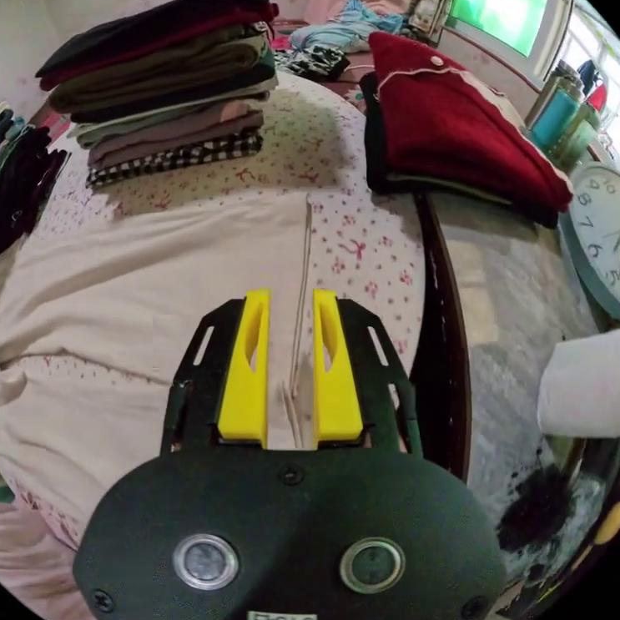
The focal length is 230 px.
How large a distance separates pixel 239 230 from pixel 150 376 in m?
0.219

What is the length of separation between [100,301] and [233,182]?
0.272m

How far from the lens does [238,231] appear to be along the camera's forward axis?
28.9 centimetres

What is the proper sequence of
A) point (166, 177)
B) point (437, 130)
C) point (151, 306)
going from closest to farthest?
point (437, 130)
point (151, 306)
point (166, 177)

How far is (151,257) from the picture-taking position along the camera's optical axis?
0.899ft

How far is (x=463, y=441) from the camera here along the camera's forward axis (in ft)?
0.700

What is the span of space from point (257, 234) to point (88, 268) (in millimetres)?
289

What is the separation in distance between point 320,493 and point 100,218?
1.619 ft

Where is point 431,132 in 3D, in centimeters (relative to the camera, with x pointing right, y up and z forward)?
(13.4, 18.2, 18.4)

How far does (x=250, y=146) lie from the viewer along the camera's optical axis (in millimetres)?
316

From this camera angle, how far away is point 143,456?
0.205 meters

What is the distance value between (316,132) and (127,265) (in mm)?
394

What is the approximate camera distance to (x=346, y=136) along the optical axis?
0.352 m

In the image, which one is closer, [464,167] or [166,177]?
[464,167]

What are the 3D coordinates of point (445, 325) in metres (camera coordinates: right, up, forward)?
(0.174, -0.022, 0.274)

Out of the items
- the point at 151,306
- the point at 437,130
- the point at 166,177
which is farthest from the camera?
the point at 166,177

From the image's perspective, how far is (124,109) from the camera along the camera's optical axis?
0.192 m

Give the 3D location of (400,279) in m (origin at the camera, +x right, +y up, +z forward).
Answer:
(0.115, 0.036, 0.281)

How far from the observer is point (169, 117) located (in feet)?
0.806

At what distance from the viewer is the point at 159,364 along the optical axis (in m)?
0.239

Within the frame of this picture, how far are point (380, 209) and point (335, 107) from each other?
29.5 cm

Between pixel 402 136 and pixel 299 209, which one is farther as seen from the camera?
pixel 299 209

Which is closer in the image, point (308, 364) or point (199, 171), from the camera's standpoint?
point (308, 364)
